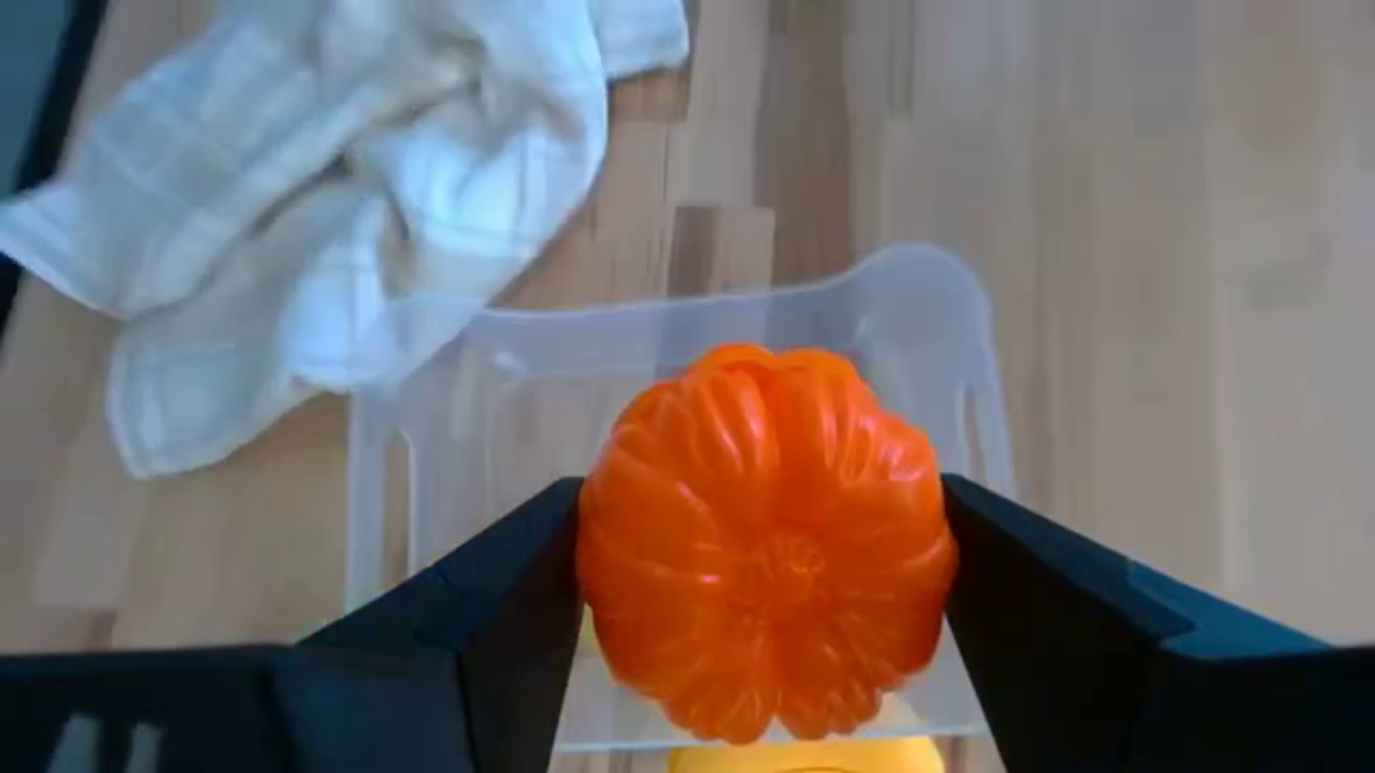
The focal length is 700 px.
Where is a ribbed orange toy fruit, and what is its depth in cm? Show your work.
Location: (765, 563)
Endpoints: (766, 348), (766, 728)
Span in the image = 728 - 348 = 380 px
Real span ~ 5.1 cm
Distance = focal length * real span / span in the image = 700 * 5.1 / 380 = 9.4 cm
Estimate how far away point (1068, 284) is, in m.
0.285
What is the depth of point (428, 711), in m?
0.056
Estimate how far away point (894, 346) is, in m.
0.287
